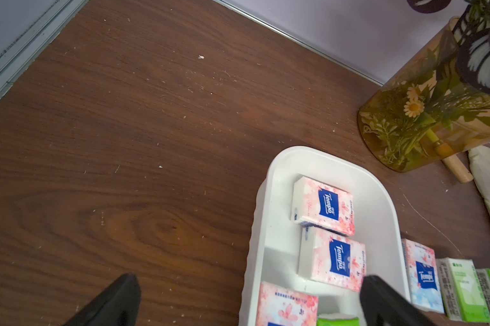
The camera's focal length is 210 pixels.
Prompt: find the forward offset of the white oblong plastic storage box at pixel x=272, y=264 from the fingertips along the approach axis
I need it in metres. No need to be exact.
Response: Still 0.10 metres.

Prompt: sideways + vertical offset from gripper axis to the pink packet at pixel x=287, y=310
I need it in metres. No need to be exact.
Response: In gripper coordinates, pointing the fingers straight at the pink packet at pixel x=287, y=310 calls for a shift of 0.03 metres to the right and 0.10 metres down.

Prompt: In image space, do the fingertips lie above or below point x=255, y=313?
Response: The fingertips appear above point x=255, y=313 in the photo.

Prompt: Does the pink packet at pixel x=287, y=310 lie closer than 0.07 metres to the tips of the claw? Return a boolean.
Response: False

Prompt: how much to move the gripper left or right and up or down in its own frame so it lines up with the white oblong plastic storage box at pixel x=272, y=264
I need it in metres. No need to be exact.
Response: It's 0.02 metres to the right and 0.12 metres down in the gripper's frame.

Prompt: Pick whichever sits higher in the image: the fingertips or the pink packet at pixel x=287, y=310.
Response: The fingertips are higher in the image.

